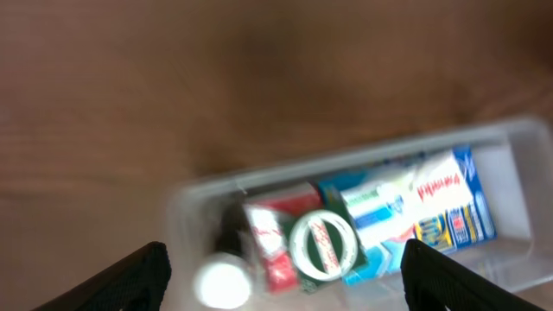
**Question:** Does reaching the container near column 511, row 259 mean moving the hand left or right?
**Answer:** right

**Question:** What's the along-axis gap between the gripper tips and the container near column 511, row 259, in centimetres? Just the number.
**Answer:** 11.5

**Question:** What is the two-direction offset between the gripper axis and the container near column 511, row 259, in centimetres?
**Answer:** 21.2 to the right and 12.3 down

